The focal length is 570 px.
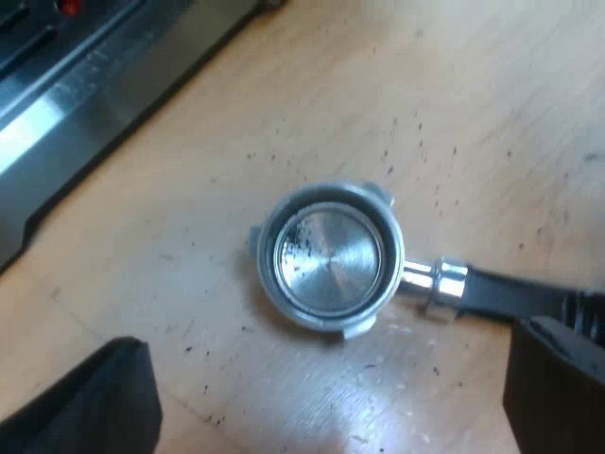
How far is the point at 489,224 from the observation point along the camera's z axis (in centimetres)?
28.5

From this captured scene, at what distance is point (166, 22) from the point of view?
249 mm

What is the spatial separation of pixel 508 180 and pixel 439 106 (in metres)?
0.053

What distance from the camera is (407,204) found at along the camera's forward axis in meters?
0.284

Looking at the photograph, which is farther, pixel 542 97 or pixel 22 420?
pixel 542 97

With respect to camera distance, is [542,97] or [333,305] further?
[542,97]

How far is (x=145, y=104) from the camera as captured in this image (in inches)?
10.37

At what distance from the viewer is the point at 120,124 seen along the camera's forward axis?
258 millimetres

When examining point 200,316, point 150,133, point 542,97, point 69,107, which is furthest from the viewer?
point 542,97

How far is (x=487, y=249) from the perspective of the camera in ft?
0.918

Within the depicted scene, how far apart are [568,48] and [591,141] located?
5.9 cm

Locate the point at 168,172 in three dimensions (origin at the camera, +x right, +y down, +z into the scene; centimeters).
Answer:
(-6.8, -3.3, 27.7)

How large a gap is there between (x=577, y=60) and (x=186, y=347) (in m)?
0.261

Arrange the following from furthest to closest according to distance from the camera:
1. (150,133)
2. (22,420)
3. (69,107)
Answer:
(150,133) > (69,107) > (22,420)

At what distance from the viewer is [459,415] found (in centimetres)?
25.2

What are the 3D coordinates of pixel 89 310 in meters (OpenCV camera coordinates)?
(-0.096, 0.030, 0.251)

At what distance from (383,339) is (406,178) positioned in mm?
83

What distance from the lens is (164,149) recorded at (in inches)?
11.05

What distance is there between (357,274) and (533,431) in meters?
0.137

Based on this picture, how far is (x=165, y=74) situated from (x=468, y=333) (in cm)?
18.3

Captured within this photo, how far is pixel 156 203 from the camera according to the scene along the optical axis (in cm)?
27.1

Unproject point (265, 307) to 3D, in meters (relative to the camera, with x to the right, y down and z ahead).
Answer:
(-0.020, 0.030, 0.259)

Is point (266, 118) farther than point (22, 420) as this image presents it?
Yes
